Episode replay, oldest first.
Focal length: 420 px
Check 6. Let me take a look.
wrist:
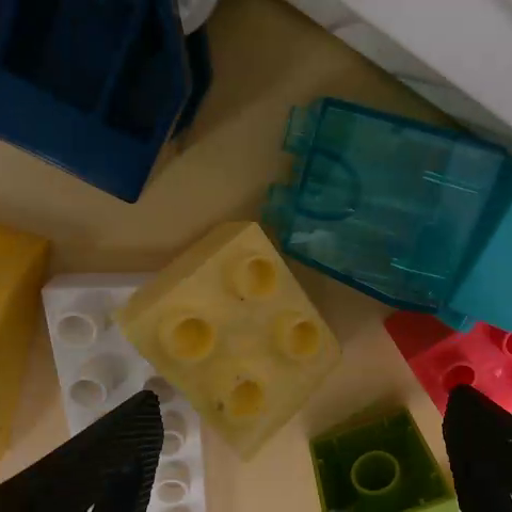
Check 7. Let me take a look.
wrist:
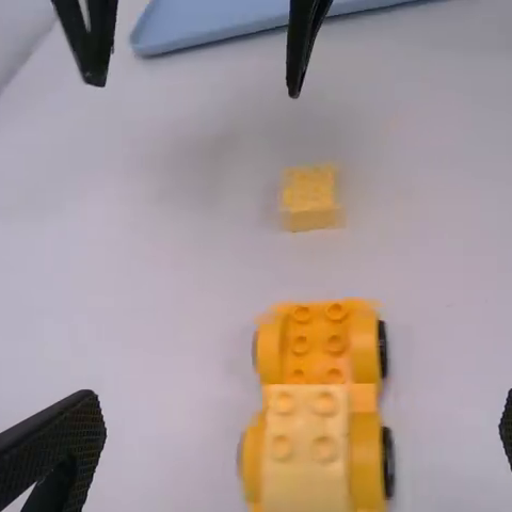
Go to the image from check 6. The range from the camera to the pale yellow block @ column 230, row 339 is 3.4 inches.
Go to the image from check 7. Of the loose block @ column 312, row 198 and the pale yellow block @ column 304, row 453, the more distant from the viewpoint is the loose block.
